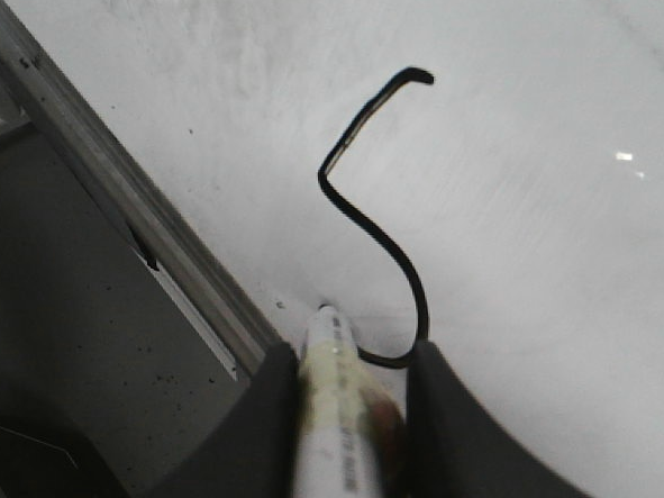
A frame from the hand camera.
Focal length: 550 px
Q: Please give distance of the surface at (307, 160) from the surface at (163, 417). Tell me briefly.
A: About 38.0 inches.
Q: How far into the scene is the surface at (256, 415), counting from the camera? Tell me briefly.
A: Its depth is about 3.4 inches.
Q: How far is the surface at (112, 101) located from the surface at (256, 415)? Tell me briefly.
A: approx 7.0 inches
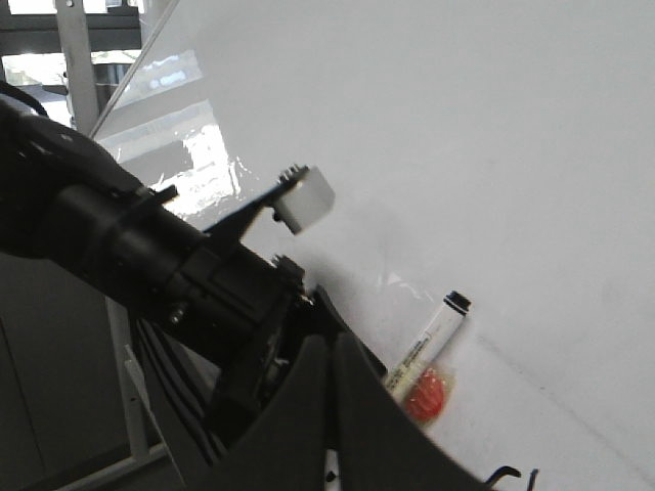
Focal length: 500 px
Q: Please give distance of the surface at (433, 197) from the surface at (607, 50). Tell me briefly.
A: About 5.3 inches.
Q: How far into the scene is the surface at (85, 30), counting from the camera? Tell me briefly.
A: Its depth is about 29.6 inches.
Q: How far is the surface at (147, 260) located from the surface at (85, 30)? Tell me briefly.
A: approx 25.6 inches
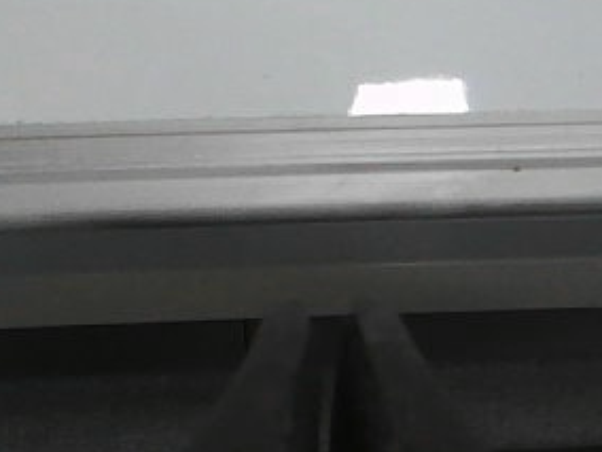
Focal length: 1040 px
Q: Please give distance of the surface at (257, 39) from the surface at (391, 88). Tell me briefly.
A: About 1.1 inches.
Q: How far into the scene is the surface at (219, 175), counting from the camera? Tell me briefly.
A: Its depth is about 7.8 inches.
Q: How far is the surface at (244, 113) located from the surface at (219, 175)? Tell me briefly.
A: approx 0.5 inches
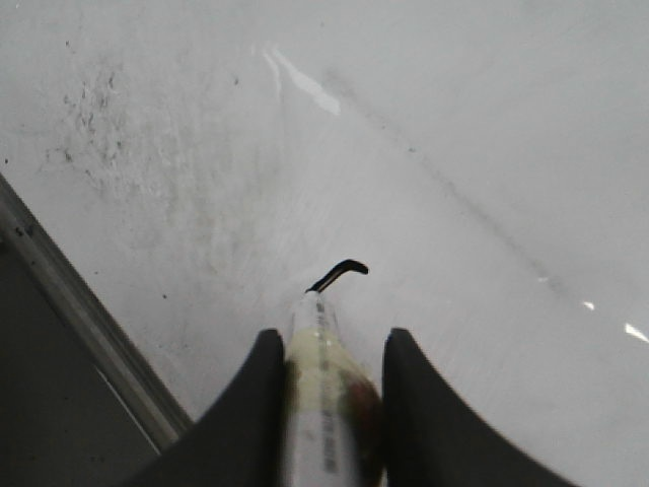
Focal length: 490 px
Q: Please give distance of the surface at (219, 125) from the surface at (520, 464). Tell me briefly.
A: About 6.8 inches.
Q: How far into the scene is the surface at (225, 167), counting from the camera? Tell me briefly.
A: Its depth is about 8.1 inches.
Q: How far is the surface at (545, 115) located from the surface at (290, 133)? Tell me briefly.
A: approx 3.5 inches
